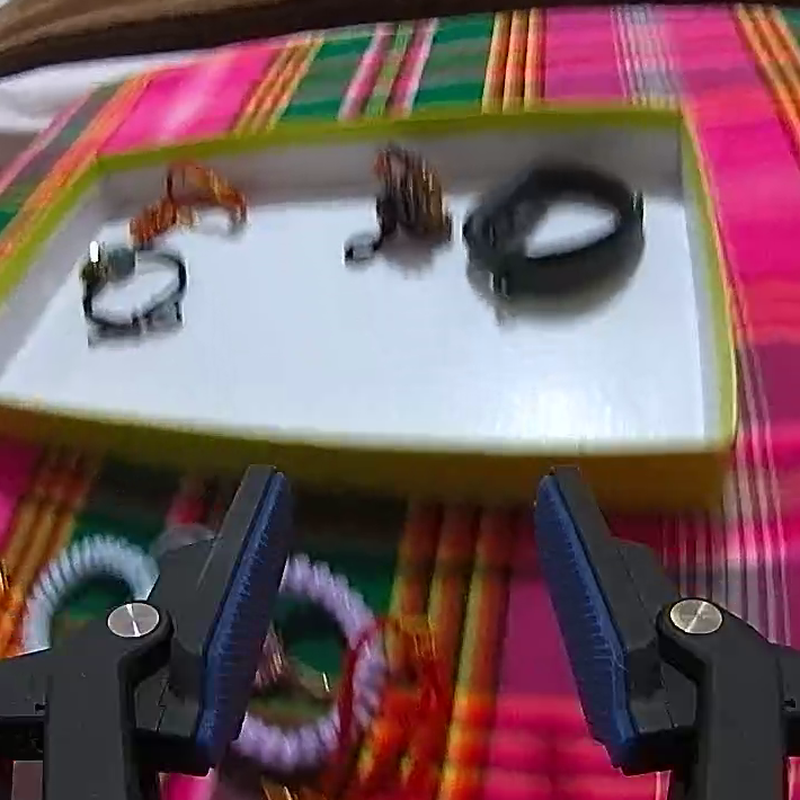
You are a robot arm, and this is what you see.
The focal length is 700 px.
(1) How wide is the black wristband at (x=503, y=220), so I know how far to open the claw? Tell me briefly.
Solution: That'd be about 61mm.
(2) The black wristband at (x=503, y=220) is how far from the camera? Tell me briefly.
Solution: It's about 243mm away.
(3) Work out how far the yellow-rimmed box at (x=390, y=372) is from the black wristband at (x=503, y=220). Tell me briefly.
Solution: Somewhere around 68mm.
